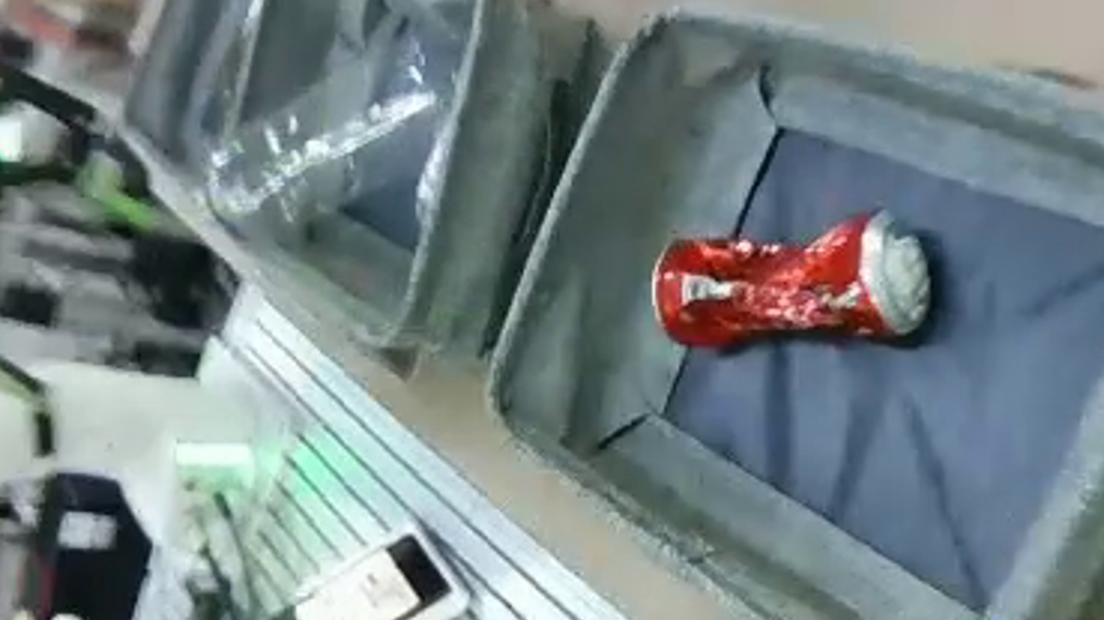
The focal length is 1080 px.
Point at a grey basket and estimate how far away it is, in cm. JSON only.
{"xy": [707, 91], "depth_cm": 52.9}
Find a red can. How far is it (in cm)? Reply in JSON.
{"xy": [860, 277], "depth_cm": 42.9}
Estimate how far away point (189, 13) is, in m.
1.011
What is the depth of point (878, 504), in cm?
44.9
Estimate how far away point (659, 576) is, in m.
0.535
